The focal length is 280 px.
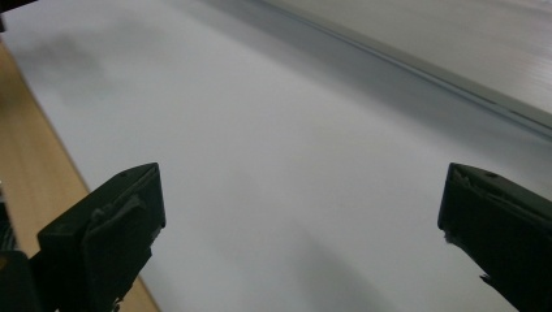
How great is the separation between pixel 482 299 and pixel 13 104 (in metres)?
0.379

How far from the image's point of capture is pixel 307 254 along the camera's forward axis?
0.514ft

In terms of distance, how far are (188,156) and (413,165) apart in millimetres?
155

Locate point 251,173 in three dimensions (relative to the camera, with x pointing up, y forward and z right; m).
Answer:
(-0.012, 0.191, -0.016)

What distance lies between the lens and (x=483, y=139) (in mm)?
191

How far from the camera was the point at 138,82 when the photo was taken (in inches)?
10.34

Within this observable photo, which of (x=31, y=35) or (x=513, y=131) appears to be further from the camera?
(x=31, y=35)

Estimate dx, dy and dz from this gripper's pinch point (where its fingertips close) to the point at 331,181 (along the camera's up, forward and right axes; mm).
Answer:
(-10, 70, 27)

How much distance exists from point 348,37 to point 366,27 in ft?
0.057

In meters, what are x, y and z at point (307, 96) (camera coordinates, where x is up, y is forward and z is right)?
(0.048, 0.232, 0.026)

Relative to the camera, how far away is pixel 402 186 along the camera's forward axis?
0.575ft

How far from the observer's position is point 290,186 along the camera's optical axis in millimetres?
183

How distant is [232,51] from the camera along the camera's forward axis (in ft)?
0.920

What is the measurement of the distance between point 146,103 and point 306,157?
15.0cm

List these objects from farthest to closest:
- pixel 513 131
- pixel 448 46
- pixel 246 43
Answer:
pixel 246 43
pixel 448 46
pixel 513 131

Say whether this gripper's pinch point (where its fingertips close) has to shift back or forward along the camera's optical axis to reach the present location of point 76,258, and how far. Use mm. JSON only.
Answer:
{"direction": "back", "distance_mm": 58}

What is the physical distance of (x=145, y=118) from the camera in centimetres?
23.3

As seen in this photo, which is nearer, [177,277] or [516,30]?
[177,277]

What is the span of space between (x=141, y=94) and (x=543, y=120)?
0.305 meters

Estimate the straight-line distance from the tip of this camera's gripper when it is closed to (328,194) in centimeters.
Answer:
7.1

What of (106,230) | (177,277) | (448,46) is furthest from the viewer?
(448,46)

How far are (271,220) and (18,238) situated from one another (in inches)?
6.26

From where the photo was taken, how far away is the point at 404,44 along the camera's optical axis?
23.8 centimetres

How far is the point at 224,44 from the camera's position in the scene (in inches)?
11.38

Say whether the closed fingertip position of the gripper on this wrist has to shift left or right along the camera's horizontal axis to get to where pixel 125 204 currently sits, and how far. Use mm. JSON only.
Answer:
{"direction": "left", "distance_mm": 45}

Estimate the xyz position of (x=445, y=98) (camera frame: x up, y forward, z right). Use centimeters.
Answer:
(4.4, 21.7, 13.1)

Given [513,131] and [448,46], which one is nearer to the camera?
[513,131]
